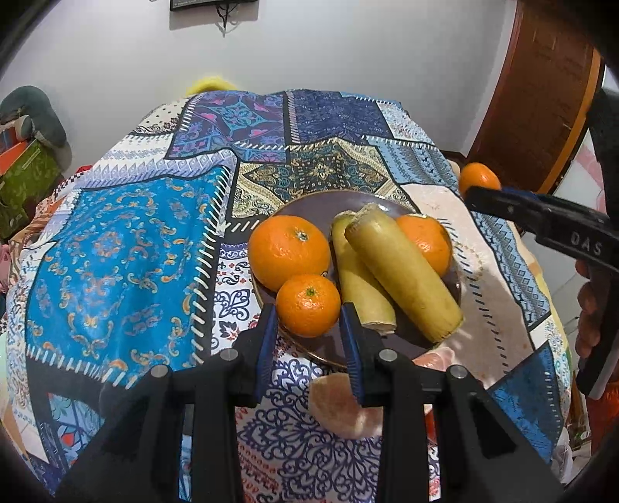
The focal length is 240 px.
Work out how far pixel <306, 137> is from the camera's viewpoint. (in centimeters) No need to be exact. 38 centimeters or so.
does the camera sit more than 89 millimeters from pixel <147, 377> no
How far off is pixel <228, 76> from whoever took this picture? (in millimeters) I'd say 873 millimeters.
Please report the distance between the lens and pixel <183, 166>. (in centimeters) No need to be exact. It's 28 centimeters away.
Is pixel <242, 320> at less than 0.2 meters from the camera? yes
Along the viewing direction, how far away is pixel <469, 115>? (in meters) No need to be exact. Somewhere near 1.45 meters.
